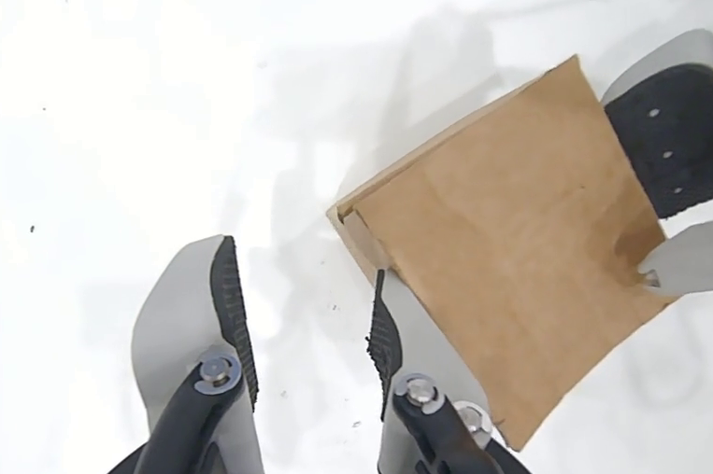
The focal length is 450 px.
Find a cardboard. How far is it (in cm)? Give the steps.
Position in the image: (520, 224)
Endpoints: (446, 130), (600, 360)
Span in the image = sqrt((600 - 446)**2 + (360 - 130)**2) = 277 px
Actual span ~ 8.2 cm
Depth = focal length * actual span / span in the image = 450 * 8.2 / 277 = 13.3 cm
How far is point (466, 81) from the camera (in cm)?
19.9
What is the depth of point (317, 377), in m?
0.229
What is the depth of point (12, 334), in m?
0.231
